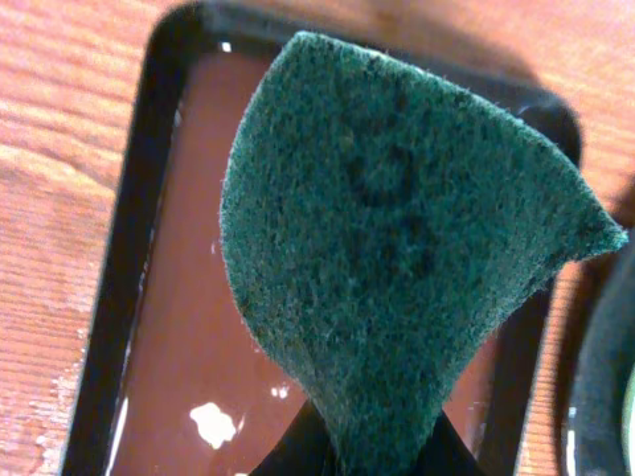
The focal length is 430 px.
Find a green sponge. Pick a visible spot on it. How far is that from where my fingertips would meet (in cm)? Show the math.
Where the fingertips would meet: at (366, 390), depth ≈ 9.5 cm
Green sponge: at (410, 210), depth ≈ 6.4 cm
Forward = object depth - fingertip depth = 6.4 - 9.5 = -3.1 cm
Right of the fingertips ≈ 0.7 cm
Down from the fingertips ≈ -3.8 cm
Distance = √(forward² + right² + down²) = √((-3.1)² + 0.7² + (-3.8)²) = 5.0 cm
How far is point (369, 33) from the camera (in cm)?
21.8
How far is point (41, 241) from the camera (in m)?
0.198
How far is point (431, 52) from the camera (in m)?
0.223
